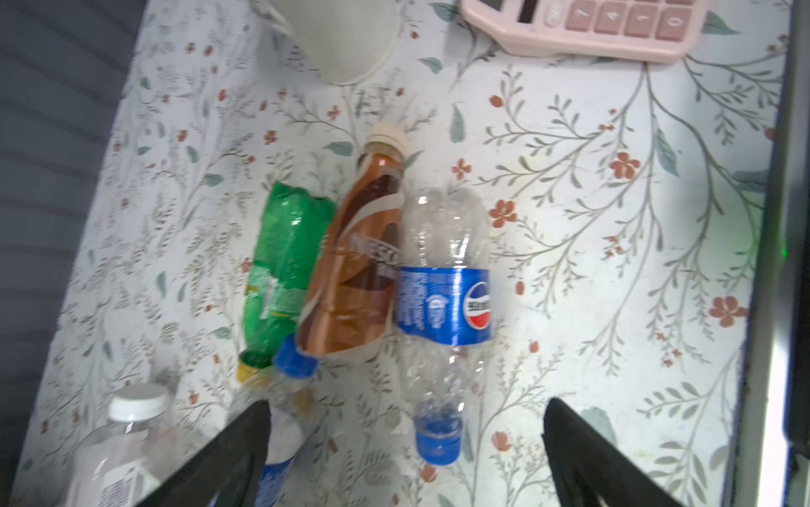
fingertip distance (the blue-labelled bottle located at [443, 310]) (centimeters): 7.5
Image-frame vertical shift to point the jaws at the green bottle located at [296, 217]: up
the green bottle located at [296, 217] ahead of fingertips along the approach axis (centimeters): 14.3
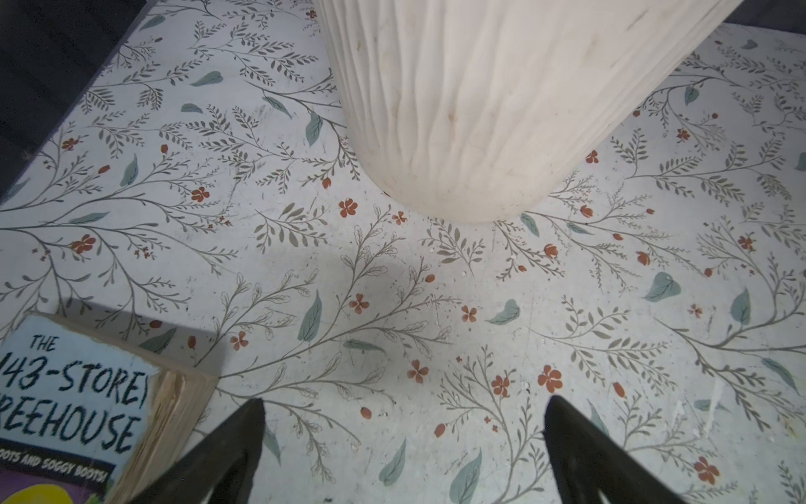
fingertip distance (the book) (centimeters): 18.3
